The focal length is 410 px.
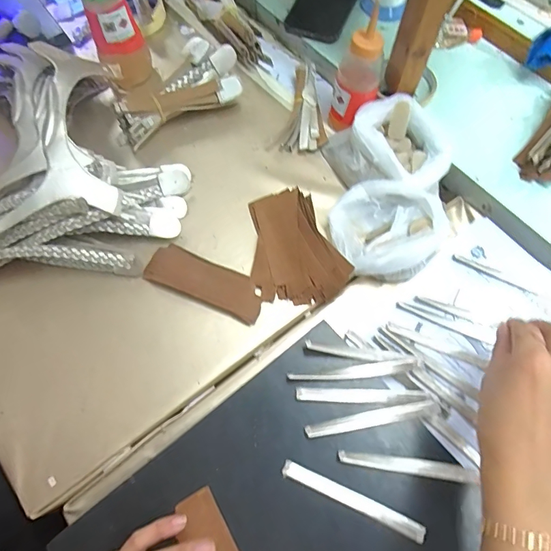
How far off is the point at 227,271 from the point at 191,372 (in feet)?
0.372

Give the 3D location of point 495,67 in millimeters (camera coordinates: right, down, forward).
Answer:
(289, -274, 535)

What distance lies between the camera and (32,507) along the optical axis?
354mm

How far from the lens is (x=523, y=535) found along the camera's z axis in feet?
0.800

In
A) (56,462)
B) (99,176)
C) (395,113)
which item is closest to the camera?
(56,462)

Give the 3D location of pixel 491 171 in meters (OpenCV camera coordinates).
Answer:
(0.246, -0.119, 0.464)

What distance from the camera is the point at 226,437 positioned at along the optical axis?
0.362m

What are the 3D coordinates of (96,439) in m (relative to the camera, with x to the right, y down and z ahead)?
(-0.166, 0.152, 0.378)

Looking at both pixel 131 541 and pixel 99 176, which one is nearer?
pixel 131 541

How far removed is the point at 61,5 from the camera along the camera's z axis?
62.3 centimetres

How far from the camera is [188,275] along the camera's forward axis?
0.432 metres

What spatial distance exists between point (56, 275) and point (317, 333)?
0.943 feet

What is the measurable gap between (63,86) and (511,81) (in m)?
0.542

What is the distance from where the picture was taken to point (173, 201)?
0.473 meters

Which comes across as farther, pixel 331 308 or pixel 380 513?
pixel 331 308

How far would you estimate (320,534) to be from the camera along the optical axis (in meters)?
0.331

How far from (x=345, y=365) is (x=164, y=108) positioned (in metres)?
0.370

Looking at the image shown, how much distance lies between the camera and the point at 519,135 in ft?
1.600

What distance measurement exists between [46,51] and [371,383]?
0.505 metres

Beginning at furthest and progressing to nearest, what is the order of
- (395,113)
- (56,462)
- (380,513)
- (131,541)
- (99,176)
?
1. (395,113)
2. (99,176)
3. (56,462)
4. (380,513)
5. (131,541)

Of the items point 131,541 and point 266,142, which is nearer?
point 131,541

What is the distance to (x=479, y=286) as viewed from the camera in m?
0.438

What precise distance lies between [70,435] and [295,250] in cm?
28.0
